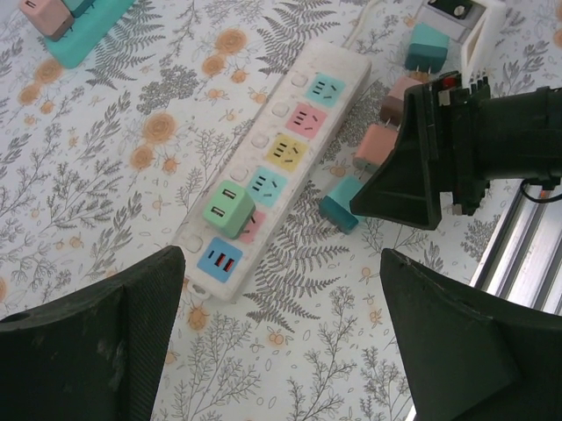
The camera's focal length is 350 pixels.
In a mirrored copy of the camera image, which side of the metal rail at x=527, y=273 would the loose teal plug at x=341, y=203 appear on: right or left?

Right.

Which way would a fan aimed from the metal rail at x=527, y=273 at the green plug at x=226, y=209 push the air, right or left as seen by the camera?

Left.

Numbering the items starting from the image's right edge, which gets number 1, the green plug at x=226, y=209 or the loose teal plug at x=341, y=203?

The loose teal plug.

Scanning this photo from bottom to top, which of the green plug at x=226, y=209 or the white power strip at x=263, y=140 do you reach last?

The white power strip.

